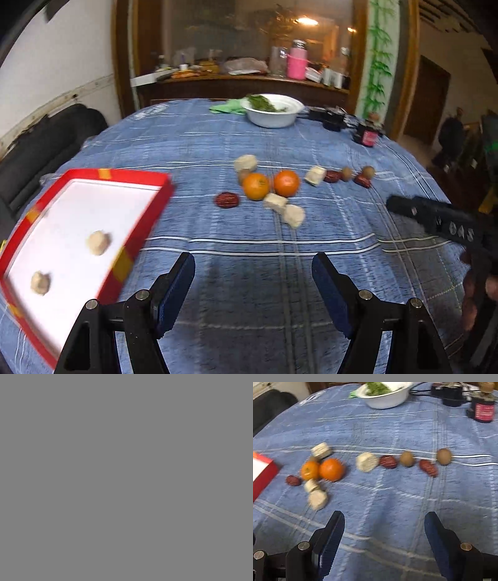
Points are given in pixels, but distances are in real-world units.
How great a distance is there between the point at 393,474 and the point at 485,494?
0.127 m

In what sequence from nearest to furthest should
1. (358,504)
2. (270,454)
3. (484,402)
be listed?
(358,504), (484,402), (270,454)

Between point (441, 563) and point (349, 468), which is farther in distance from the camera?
point (349, 468)

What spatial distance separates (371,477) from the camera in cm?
22.9

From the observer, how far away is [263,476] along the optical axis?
0.265 meters

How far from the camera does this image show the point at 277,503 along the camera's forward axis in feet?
0.762

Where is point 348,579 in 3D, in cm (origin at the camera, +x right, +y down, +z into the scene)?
(-2.8, 9.7, 13.8)

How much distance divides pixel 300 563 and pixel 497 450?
281 millimetres

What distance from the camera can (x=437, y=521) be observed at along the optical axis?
0.098 m

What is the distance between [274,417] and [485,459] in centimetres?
147.4

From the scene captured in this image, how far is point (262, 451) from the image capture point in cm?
39.5

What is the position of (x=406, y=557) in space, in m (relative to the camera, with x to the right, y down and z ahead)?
(0.030, 0.075, 0.144)

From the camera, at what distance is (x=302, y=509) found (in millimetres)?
214

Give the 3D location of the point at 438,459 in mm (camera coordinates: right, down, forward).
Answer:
(87, -30, 211)

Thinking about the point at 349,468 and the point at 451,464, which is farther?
the point at 349,468

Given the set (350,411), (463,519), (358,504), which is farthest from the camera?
(350,411)

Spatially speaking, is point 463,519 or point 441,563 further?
point 463,519

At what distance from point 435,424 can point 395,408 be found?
16.0 centimetres

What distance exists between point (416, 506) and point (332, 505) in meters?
0.107

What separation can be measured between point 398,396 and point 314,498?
296mm

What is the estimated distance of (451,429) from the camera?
0.242m

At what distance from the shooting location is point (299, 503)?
22.3 centimetres

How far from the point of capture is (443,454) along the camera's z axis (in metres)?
0.204
